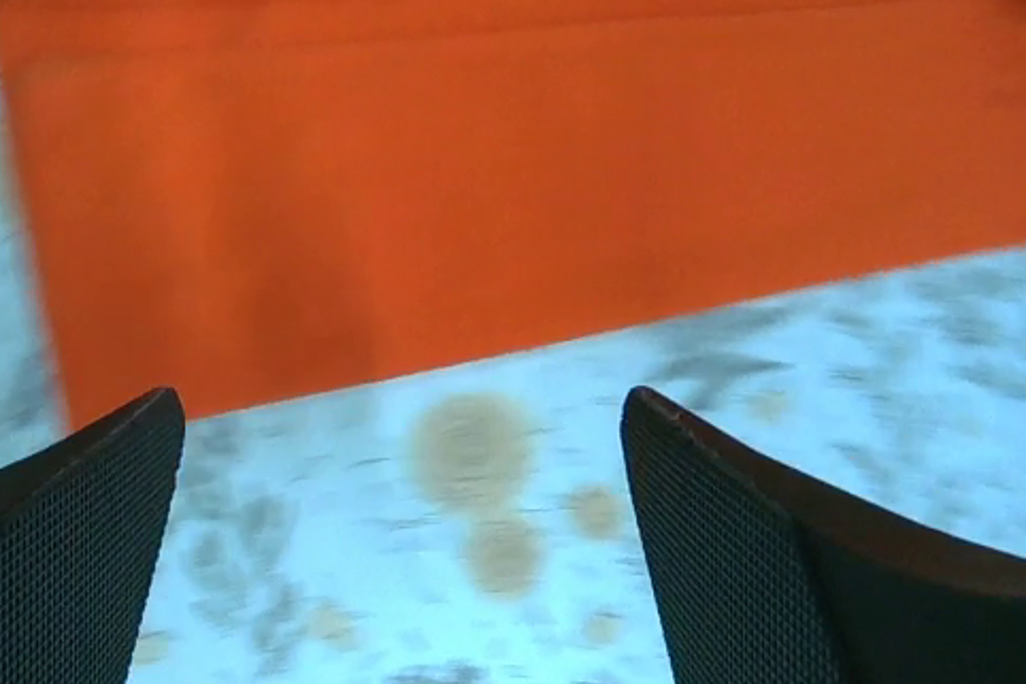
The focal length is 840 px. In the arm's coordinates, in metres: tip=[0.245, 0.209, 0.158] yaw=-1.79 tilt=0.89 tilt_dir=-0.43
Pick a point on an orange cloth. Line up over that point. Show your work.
Orange cloth: at (399, 77)
Going straight down, the gripper lands at: (306, 354)
Error right in the image ~ 0.032 m
Error up in the image ~ 0.093 m
Image right, in the arm's axes = (cos(yaw), sin(yaw)) = (cos(-1.79), sin(-1.79)) = (-0.217, -0.976)
Image up, in the arm's axes = (-sin(yaw), cos(yaw)) = (0.976, -0.217)
Move = error right * image right + error up * image up = 0.032 * (-0.217, -0.976) + 0.093 * (0.976, -0.217) = (0.084, -0.051) m
New position = tip + move = (0.245, 0.209) + (0.084, -0.051) = (0.329, 0.158) m
Distance to move = sqrt(0.084**2 + (-0.051)**2) = 0.098 m
Already lined up (within 0.02 m)? 0.098 >= 0.02, so no
